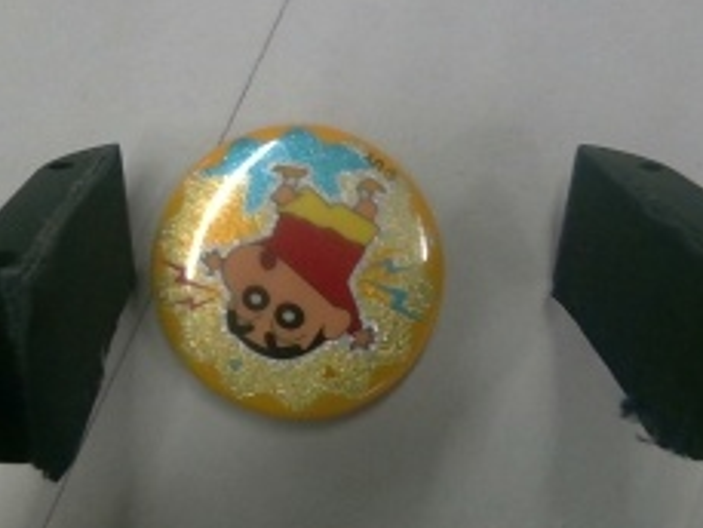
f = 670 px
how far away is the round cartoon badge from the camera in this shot 0.098 m
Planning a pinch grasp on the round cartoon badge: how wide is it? 0.043 m
